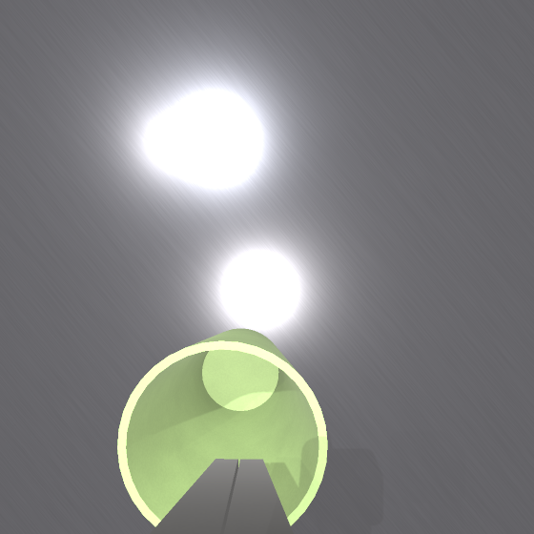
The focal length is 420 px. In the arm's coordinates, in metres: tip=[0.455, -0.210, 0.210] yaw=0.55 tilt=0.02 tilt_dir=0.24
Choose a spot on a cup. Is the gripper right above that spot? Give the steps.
Cup: at (221, 422)
Going straight down, the gripper lands at: (252, 372)
Gap right in the picture: about -0.016 m
Gap up in the picture: about -0.023 m
Picture right, in the arm's axes = (cos(yaw), sin(yaw)) = (cos(0.55), sin(0.55)) = (0.853, 0.523)
Picture up, in the arm's axes = (-sin(yaw), cos(yaw)) = (-0.523, 0.853)
Move = gap right * picture right + gap up * picture up = -0.016 * (0.853, 0.523) + (-0.023) * (-0.523, 0.853) = (-0.002, -0.028) m
New position = tip + move = (0.455, -0.210) + (-0.002, -0.028) = (0.453, -0.238) m
Length of the move = sqrt((-0.002)^2 + (-0.028)^2) = 0.028 m
Lined up (within 0.02 m)? 0.028 >= 0.02, so no
